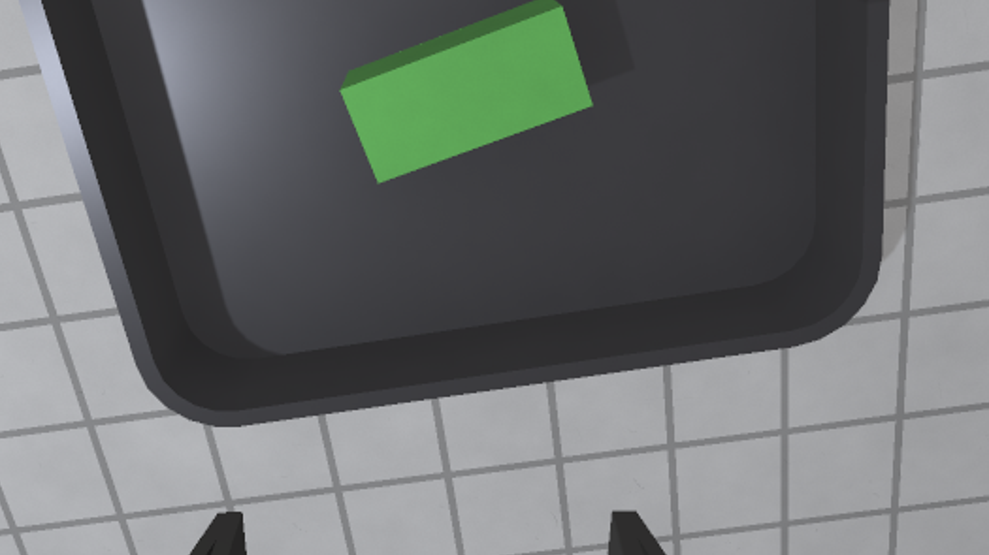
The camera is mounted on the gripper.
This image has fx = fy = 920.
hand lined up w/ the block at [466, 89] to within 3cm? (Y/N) Y
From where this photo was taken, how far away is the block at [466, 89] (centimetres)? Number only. 32.7
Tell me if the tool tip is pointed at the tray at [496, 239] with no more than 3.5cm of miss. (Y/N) N
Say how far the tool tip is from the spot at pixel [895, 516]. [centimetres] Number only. 40.9
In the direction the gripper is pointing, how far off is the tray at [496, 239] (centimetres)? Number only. 26.7
